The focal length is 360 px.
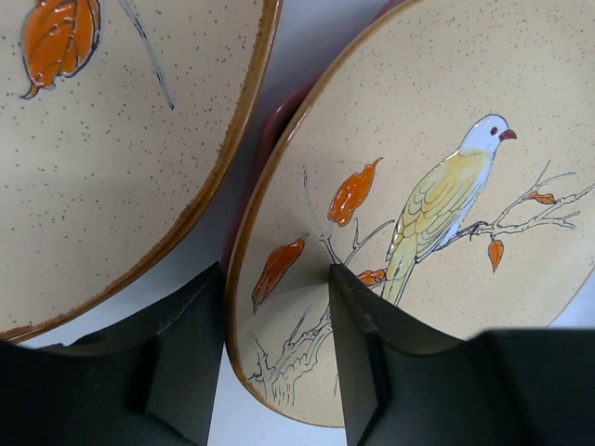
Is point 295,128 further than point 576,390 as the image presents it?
Yes

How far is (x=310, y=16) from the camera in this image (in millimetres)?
116

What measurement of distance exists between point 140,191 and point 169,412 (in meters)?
0.057

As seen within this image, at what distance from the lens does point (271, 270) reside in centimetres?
12.4

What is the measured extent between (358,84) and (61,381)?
10.0 cm

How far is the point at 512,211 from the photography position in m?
0.169

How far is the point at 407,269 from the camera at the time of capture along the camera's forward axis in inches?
6.25

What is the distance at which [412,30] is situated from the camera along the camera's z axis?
0.347ft

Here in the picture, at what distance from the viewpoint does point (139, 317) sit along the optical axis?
0.089 metres

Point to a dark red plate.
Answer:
(270, 125)

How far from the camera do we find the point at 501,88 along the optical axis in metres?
0.132

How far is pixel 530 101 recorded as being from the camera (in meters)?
0.140

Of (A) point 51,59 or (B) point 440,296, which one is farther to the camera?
(B) point 440,296

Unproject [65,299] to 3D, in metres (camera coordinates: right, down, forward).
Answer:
(-0.063, 0.020, 0.099)

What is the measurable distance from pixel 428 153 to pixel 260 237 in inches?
2.72

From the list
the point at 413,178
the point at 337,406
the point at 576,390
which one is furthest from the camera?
the point at 337,406

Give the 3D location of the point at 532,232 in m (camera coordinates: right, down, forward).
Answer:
(0.121, 0.002, 0.182)

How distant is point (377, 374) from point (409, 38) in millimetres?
95
